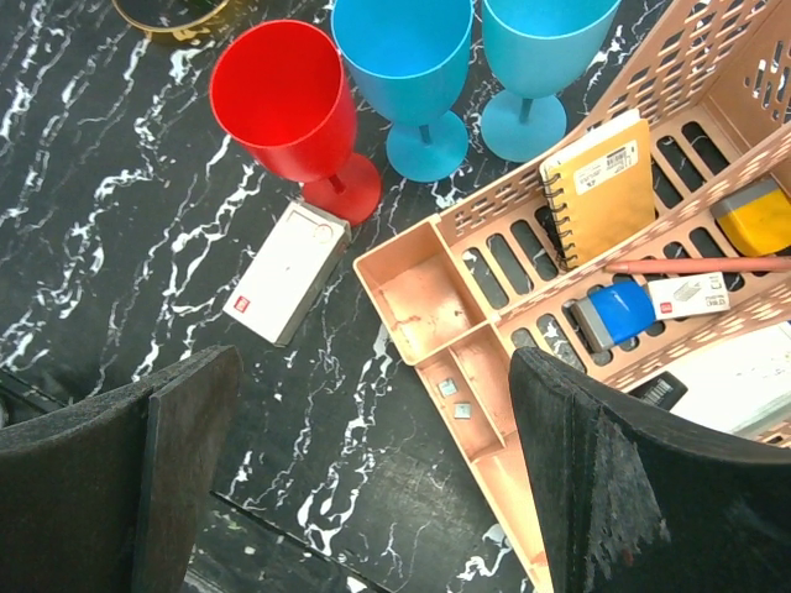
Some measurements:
To measure how far the notebook is from the gripper, holding the tape's zero end at the gripper, which way would the tape run as seen from the camera, right or left? Answer: right
Which way, left or right, would I slide the gripper in a photo edit to move it toward the notebook? Answer: right
Relative to the small white box @ 701,293, is steering to the left a move toward or away from it? Answer: away from
